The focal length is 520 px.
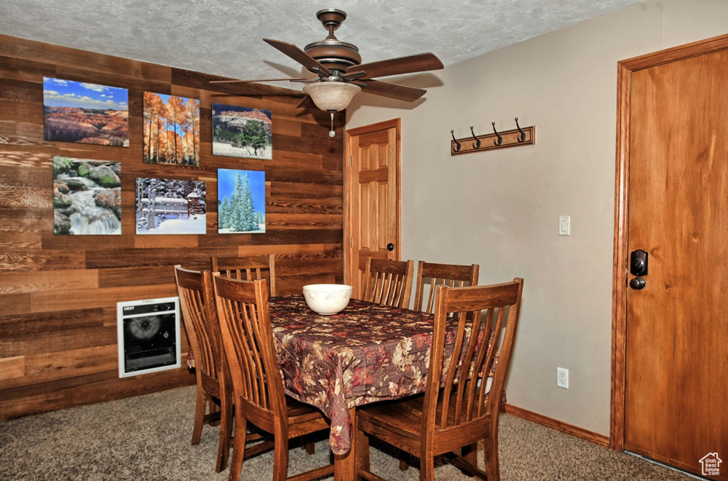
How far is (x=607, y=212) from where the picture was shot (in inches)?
116

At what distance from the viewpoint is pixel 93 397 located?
363 centimetres

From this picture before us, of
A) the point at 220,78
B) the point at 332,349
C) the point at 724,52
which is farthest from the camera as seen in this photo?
the point at 220,78

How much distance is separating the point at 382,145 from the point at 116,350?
266cm

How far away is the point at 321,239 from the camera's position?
4.82 metres

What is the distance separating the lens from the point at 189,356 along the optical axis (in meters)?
3.02

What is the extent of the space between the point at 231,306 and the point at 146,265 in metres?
1.98

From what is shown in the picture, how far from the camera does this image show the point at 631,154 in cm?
285

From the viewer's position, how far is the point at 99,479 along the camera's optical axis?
99.3 inches

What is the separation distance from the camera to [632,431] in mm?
2840

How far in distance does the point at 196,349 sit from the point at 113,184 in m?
1.56

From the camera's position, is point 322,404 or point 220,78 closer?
point 322,404

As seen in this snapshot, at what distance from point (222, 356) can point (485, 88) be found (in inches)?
98.8

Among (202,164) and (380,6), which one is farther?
(202,164)

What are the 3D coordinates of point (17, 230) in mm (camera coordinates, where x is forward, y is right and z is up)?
(3338, -2237, 63)

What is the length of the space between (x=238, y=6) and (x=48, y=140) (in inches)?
64.7

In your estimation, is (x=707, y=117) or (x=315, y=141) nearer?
(x=707, y=117)

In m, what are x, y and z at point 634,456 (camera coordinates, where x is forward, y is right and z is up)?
(2.81, 1.47, -1.17)

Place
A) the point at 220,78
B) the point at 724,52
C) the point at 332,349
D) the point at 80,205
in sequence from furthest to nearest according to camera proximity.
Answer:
the point at 220,78 > the point at 80,205 > the point at 724,52 > the point at 332,349

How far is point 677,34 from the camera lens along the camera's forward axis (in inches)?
104

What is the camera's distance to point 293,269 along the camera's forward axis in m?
4.64

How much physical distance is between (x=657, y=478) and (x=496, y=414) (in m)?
1.08

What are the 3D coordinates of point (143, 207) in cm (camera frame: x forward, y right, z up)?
(379, -161, 24)
